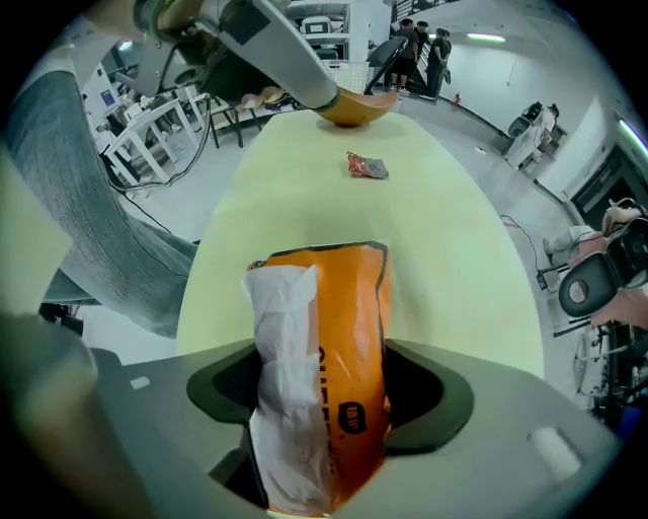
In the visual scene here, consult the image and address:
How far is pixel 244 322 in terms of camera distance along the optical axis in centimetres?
13.2

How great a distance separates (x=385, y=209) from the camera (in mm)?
184

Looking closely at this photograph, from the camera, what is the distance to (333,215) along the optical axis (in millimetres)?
181

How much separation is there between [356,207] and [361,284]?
0.446 feet

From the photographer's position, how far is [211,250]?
0.167m

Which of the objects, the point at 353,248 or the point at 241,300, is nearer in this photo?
the point at 353,248

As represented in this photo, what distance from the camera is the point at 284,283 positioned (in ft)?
0.279

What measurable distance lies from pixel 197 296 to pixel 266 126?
493 millimetres

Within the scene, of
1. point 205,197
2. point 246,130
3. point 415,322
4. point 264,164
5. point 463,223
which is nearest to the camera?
point 415,322

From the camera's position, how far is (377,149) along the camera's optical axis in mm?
255

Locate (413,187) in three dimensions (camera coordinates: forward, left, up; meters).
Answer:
(0.204, -0.140, 0.122)

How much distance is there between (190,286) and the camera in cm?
14.8

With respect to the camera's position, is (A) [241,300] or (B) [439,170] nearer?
(A) [241,300]

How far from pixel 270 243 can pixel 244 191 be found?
0.120m

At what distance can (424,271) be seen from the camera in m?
0.147

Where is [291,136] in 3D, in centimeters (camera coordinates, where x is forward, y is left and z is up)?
(29.3, 7.7, 30.1)

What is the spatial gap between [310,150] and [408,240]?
247mm
